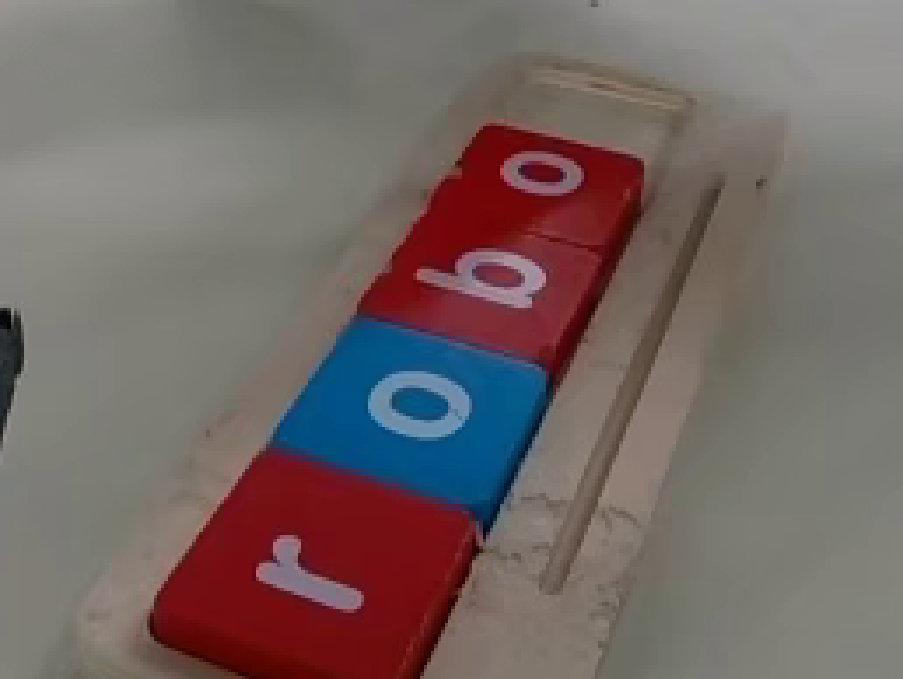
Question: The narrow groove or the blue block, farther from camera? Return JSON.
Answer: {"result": "narrow groove"}

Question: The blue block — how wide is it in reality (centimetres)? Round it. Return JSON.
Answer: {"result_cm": 3}

